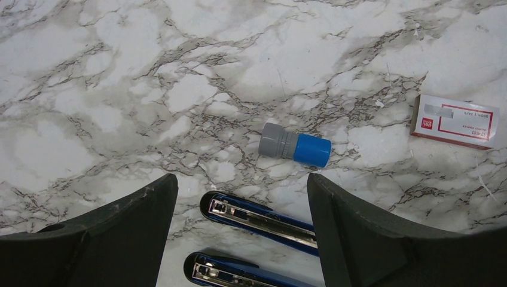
What is the separation between the fingertips and the white cardboard staple box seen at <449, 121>?
=> 21.3 cm from the fingertips.
How far are the pincers' tips from the red label seen at <427, 125>?
=> The gap is 19.6 cm.
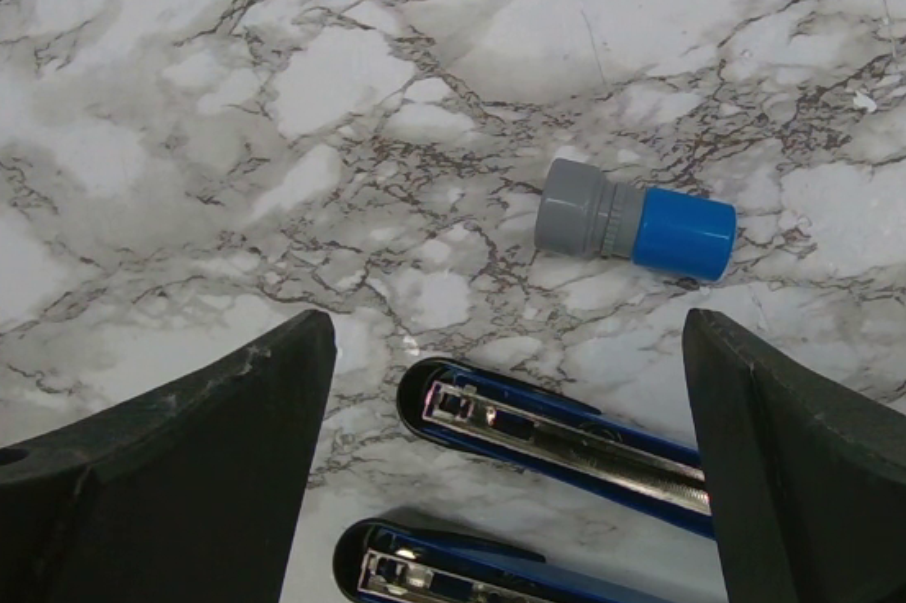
What is the separation between the fingertips and the blue-capped cylinder seen at <667, 228>?
=> 9.9 cm from the fingertips.
